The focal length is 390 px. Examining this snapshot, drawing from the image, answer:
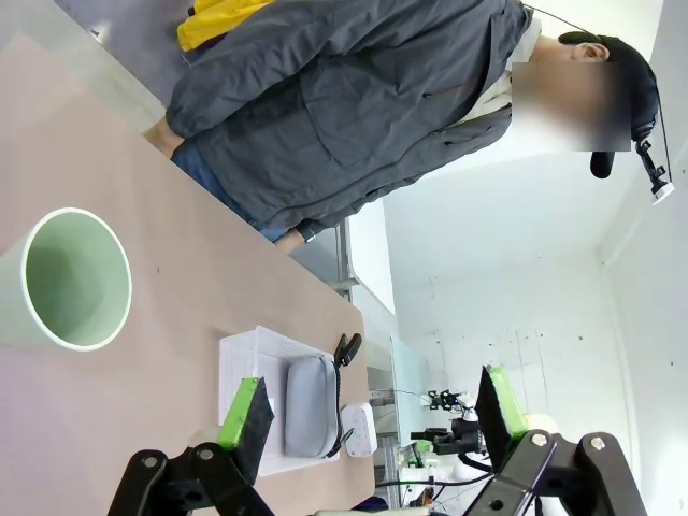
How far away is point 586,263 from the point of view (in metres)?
3.170

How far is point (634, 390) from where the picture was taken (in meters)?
2.548

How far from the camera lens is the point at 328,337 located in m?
0.951

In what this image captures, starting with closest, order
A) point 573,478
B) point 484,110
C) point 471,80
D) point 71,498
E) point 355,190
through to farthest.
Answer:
1. point 573,478
2. point 71,498
3. point 471,80
4. point 484,110
5. point 355,190

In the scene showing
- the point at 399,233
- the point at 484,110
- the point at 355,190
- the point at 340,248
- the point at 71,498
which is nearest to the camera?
the point at 71,498

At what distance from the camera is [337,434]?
2.148 ft

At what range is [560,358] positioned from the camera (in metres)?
2.952

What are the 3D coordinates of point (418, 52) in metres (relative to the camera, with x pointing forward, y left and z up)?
(0.522, -0.112, 0.320)

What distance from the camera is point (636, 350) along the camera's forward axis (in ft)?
8.375

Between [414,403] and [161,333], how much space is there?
2057 millimetres

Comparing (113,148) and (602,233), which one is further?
(602,233)

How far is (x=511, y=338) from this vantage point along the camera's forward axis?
320.6cm

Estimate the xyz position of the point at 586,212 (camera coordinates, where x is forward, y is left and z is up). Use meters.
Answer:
(2.758, -1.985, 0.424)

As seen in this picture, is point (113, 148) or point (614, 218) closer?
point (113, 148)

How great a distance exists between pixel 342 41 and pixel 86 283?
0.452 m

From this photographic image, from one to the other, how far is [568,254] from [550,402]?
137.8 cm

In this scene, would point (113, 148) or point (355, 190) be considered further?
point (355, 190)

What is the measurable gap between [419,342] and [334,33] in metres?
3.311

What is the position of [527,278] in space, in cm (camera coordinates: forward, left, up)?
(336.1, -170.0, -14.0)

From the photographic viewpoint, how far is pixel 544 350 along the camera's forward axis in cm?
304.1

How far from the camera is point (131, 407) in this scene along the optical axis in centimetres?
37.9

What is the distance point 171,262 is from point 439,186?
8.185 feet

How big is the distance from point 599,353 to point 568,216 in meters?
1.221
